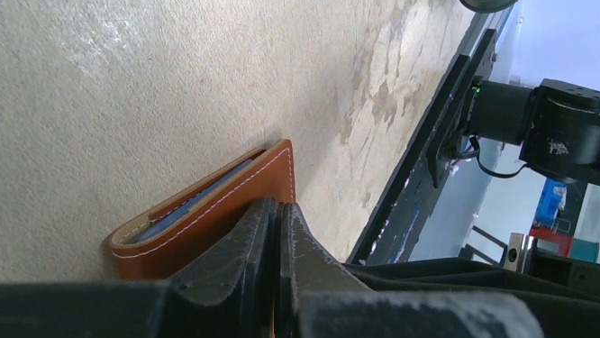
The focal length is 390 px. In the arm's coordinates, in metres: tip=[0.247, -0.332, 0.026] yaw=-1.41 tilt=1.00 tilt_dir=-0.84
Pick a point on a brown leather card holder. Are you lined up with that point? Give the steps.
Brown leather card holder: at (150, 259)
Where the gripper would land, going straight down: (277, 208)
Gap right in the image ≈ -0.050 m
Gap up in the image ≈ 0.004 m
Image right, in the arm's axes = (cos(yaw), sin(yaw)) = (cos(-1.41), sin(-1.41)) = (0.160, -0.987)
Image up, in the arm's axes = (-sin(yaw), cos(yaw)) = (0.987, 0.160)
Move = gap right × image right + gap up × image up = -0.050 × (0.160, -0.987) + 0.004 × (0.987, 0.160) = (-0.004, 0.050) m
Goal = tip + move = (0.247, -0.332) + (-0.004, 0.050) = (0.243, -0.282) m
Length of the move = √((-0.004)² + 0.050²) = 0.050 m
Lined up (within 0.02 m)? 0.050 ≥ 0.02, so no
